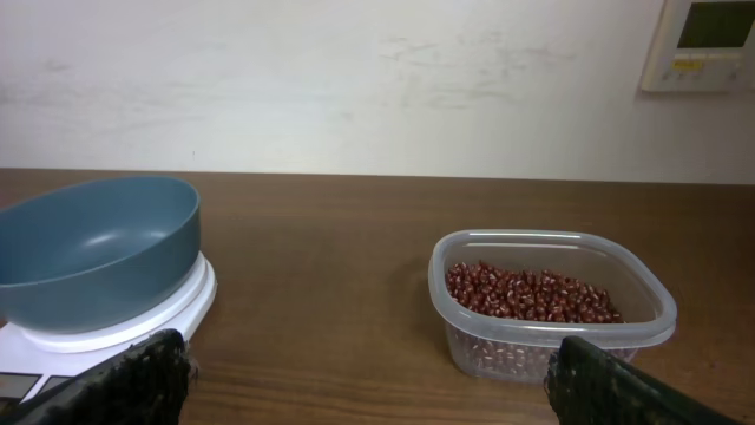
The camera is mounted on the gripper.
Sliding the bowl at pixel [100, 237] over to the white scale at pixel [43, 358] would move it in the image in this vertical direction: down.
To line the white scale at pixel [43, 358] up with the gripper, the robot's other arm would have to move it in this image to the right.
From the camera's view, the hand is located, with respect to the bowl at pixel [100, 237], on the right.
